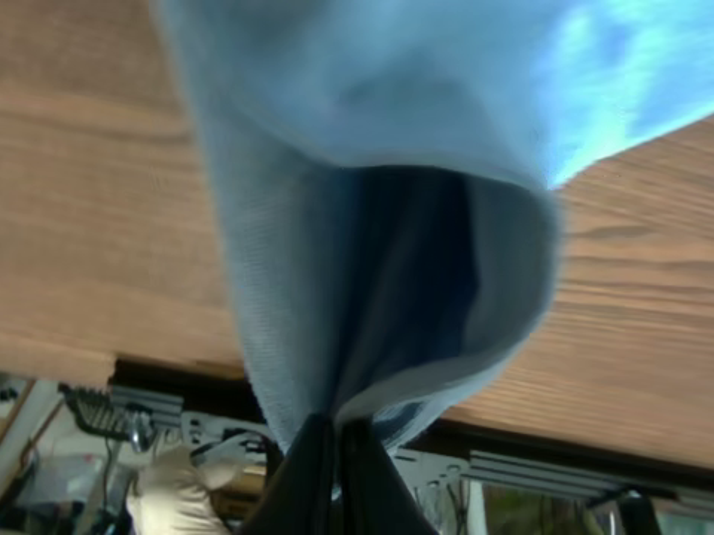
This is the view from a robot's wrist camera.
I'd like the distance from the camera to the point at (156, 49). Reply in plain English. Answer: Somewhere near 15.5 cm.
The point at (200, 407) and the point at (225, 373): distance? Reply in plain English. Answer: They're about 2.7 cm apart.
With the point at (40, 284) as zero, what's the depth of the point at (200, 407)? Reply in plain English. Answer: Around 5.3 cm deeper.
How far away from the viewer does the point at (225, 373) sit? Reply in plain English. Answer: Its depth is about 32.1 cm.
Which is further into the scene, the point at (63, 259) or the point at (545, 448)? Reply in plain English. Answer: It would be the point at (545, 448).
